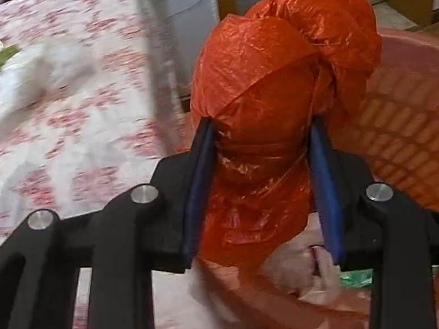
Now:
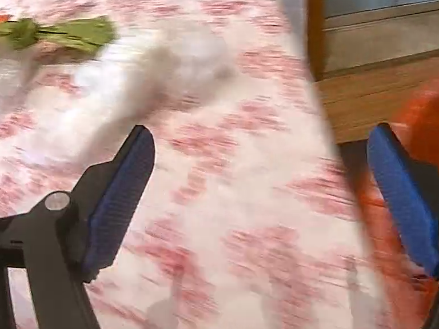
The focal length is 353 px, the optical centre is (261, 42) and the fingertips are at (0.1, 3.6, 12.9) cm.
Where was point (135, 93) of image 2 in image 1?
[24, 90]
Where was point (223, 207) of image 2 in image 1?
[75, 158]
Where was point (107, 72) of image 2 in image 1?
[5, 78]
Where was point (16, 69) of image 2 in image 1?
out of view
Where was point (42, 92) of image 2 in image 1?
out of view
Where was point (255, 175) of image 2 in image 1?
[97, 135]
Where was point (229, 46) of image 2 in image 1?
[95, 52]
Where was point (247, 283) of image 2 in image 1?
[82, 205]
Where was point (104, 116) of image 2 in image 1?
[3, 108]
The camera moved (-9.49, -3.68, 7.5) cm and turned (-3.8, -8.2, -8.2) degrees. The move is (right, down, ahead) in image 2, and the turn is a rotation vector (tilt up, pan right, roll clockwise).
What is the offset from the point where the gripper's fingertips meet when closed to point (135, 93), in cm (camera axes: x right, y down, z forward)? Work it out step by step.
Match in image 1: (24, 90)
Lens distortion: large, but it mostly cancels out here
Corrected for the turn = (24, 90) rotated by (3.8, 8.2, 8.2) degrees = (90, 36)
Shift in y = 36 - 93 = -57 px
Pixels from centre = 36 - 42 = -6 px
Depth = (focal length * move down - pixels from centre * move ahead) / shift = (353 * (-3.68) - (-6) * 7.5) / (-57) = (-1299.04 - (-45)) / (-57) = -1254.04 / (-57) = 22.0 cm
Right of the camera: about -8.4 cm
Down from the camera: about 3.3 cm
From the fingertips = (right, down, depth) - fingertips = (-8.4, 3.3, 22.0) - (0.1, 3.6, 12.9) = (-8.5, -0.3, 9.1) cm
Between the fingers? no
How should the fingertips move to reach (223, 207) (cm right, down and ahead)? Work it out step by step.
Match in image 1: (75, 158)
Lens distortion: large, but it mostly cancels out here
Corrected for the turn = (75, 158) rotated by (3.8, 8.2, 8.2) degrees = (126, 104)
Shift in y = 104 - 207 = -103 px
Pixels from centre = 104 - 42 = 62 px
Depth = (focal length * move down - pixels from centre * move ahead) / shift = (353 * (-3.68) - 62 * 7.5) / (-103) = (-1299.04 - 465) / (-103) = -1764.04 / (-103) = 17.1 cm
Right of the camera: about -2.0 cm
Down from the camera: about 8.7 cm
From the fingertips = (right, down, depth) - fingertips = (-2.0, 8.7, 17.1) - (0.1, 3.6, 12.9) = (-2.1, 5.1, 4.2) cm
Between the fingers? no
